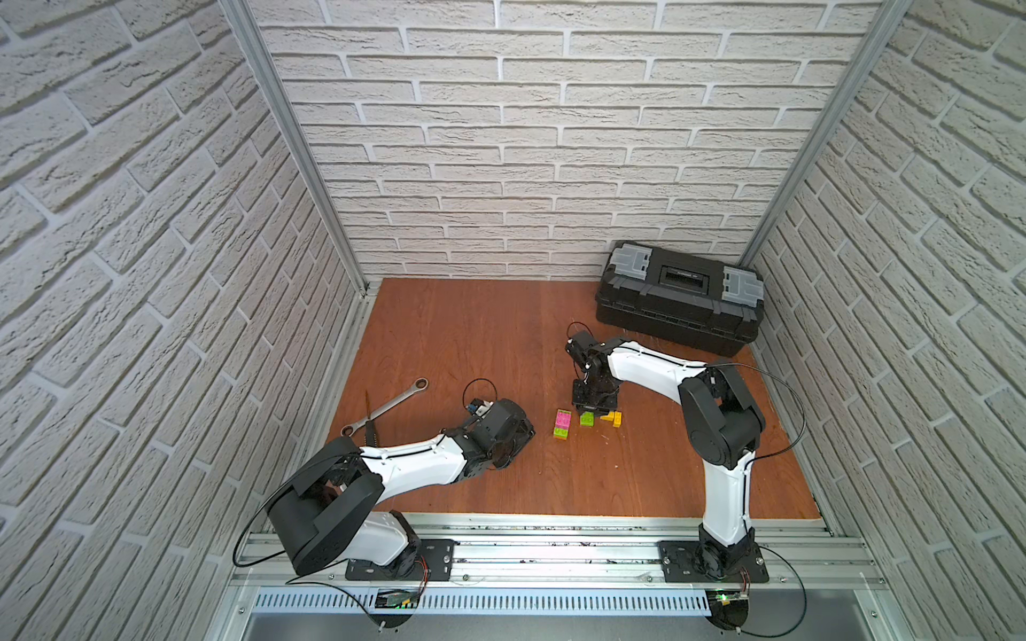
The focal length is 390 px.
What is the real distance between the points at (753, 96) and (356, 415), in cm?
116.2
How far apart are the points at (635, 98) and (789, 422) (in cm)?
87.7
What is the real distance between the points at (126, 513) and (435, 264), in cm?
85.0
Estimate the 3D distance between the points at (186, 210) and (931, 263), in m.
1.21
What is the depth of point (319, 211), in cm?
101.7
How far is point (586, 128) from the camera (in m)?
0.89
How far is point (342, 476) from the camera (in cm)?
49.0
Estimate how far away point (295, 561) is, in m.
0.42
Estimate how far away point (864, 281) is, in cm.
77.1
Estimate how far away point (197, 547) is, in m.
0.65
